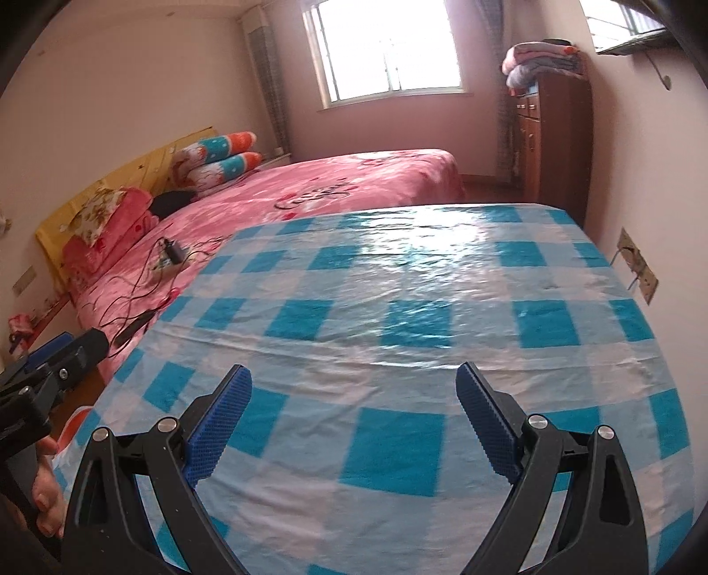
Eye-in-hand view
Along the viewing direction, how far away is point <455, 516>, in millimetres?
102 millimetres.
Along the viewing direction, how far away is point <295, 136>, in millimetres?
2602 millimetres.
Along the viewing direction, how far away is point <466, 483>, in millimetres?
116 millimetres.
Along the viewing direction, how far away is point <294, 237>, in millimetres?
422 millimetres.
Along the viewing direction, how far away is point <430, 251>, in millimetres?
307 millimetres.
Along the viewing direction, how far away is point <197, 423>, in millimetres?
69 millimetres.
